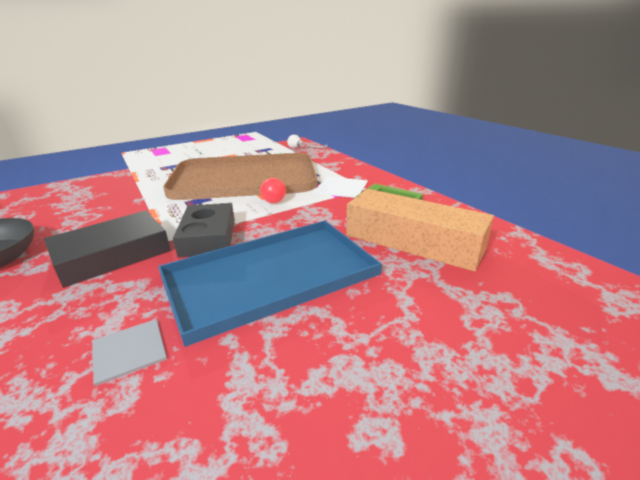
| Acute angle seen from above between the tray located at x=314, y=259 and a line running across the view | 29° |
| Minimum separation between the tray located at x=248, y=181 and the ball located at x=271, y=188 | 0.5 in |
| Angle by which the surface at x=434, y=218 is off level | 1° |
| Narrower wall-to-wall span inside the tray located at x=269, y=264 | 4.8 in |
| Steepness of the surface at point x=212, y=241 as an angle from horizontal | 90° |
